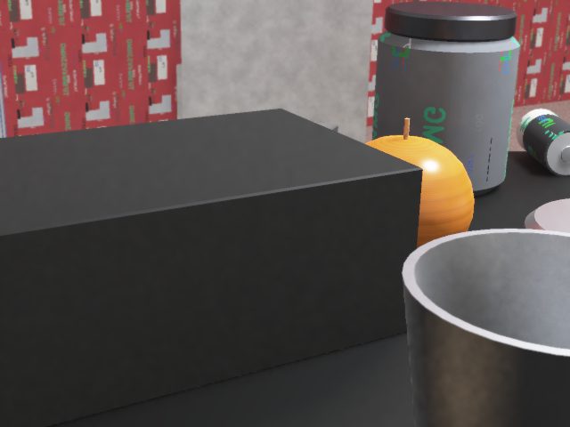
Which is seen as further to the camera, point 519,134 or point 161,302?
point 519,134

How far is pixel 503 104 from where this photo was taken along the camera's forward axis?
0.537 m

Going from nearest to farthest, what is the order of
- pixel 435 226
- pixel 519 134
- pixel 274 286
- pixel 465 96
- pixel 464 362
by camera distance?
pixel 464 362, pixel 274 286, pixel 435 226, pixel 465 96, pixel 519 134

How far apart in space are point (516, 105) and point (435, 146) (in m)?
4.489

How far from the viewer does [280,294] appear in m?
0.337

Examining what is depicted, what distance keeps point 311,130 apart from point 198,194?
10.5 centimetres

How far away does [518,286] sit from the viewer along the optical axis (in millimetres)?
266

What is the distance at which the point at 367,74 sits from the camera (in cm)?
337.5

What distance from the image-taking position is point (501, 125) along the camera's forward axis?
0.542 m

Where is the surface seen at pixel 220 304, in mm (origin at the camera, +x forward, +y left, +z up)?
(325, 24, -34)

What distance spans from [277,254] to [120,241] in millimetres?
63

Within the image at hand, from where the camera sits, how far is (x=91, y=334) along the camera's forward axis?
30.2 cm

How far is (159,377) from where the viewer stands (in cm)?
32.1

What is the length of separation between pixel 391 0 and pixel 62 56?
1.570 m

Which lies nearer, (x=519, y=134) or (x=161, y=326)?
(x=161, y=326)

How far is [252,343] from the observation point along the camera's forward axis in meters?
0.338

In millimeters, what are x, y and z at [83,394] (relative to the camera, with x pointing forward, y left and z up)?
(308, 70, -63)
